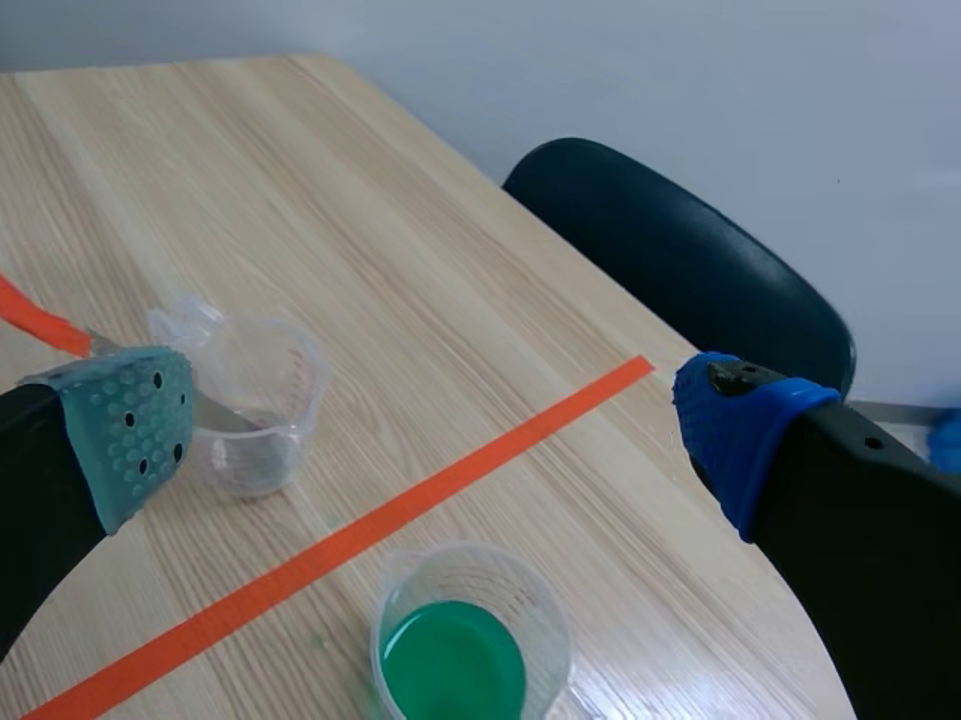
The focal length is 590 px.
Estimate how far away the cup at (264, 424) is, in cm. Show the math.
Real size ≈ 11.0 cm
Endpoints: (229, 316), (284, 485)
Size in pixels = √((284 − 229)² + (485 − 316)²) = 178 px
Distance = focal length × real size / size in pixels = 590 × 11.0 / 178 = 36.5 cm
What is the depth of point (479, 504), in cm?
40.3
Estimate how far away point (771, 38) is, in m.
0.860
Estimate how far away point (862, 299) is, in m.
1.260
